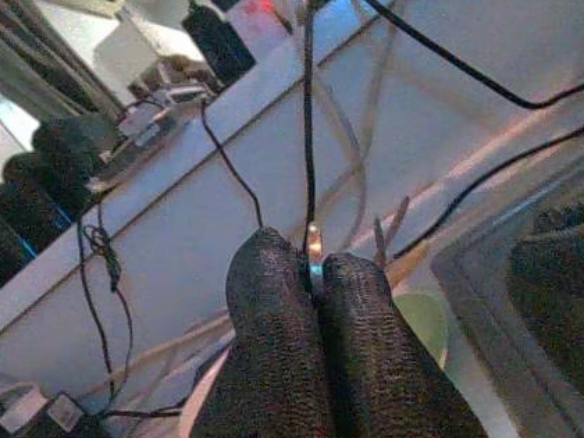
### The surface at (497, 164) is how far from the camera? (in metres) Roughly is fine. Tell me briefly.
0.53 m from the camera.

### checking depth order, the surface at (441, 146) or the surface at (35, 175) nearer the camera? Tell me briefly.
Should be the surface at (441, 146).

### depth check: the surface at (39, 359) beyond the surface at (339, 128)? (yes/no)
Yes.

